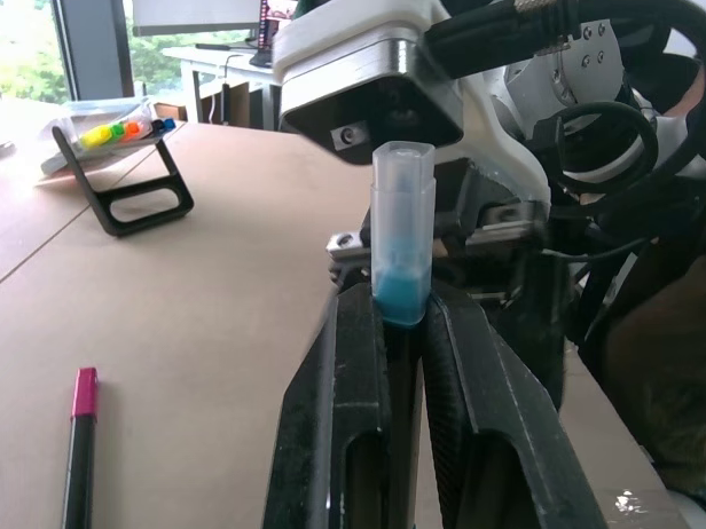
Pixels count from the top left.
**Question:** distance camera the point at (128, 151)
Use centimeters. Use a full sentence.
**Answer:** The z-distance from the camera to the point at (128, 151) is 39.6 cm.

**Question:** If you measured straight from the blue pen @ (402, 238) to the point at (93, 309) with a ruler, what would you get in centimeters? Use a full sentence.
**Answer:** The blue pen @ (402, 238) and the point at (93, 309) are 27.1 cm apart.

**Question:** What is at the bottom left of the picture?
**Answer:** A black pen or marker with a pink end

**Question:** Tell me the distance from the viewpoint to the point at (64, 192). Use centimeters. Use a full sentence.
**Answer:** The distance from the camera to the point at (64, 192) is 42.8 cm.

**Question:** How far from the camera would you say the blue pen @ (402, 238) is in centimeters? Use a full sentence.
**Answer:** The distance between the lens and the blue pen @ (402, 238) is 8.5 cm.

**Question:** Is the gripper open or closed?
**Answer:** The gripper is mostly closed, with its fingers pinched around an object.

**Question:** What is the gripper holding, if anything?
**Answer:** A clear plastic tube-like piece with a blue end

